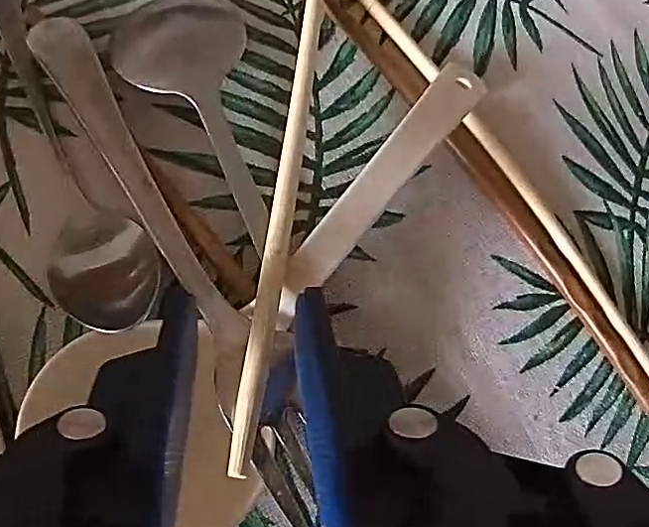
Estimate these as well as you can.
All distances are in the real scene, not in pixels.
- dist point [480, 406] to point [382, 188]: 6.4 cm
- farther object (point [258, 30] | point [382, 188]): point [258, 30]
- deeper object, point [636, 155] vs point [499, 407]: point [636, 155]
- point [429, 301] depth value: 16.6 cm
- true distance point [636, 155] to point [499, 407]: 10.2 cm
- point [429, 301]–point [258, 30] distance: 10.2 cm
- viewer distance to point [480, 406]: 15.8 cm
